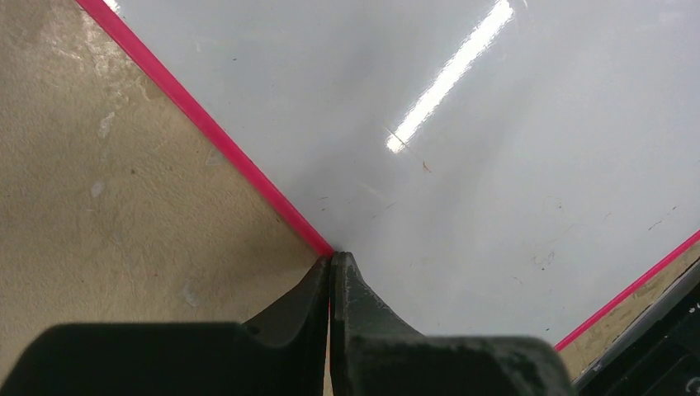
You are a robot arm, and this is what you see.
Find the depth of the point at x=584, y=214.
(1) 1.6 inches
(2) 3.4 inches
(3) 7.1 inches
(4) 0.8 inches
(3) 7.1 inches

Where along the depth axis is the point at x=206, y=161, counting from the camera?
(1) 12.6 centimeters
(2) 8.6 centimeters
(1) 12.6 centimeters

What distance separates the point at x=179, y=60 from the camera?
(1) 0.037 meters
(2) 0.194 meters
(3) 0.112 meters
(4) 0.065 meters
(3) 0.112 meters

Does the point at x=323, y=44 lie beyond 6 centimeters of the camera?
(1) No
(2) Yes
(2) Yes

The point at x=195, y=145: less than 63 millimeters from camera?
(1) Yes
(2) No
(2) No

